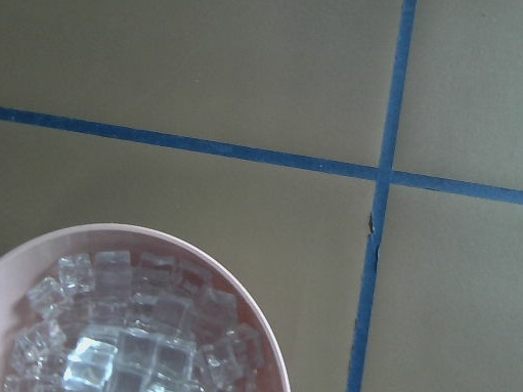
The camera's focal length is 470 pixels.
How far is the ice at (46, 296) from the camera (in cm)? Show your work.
Physical span ≈ 2.4 cm
Opposite edges: (36, 284), (59, 313)
Span in the image = √((59 - 36)² + (313 - 284)²) = 37 px
Depth = focal length · physical span / span in the image = 470 · 2.4 / 37 = 30.5 cm
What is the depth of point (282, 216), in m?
0.356
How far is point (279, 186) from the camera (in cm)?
35.8
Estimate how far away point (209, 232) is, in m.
0.357
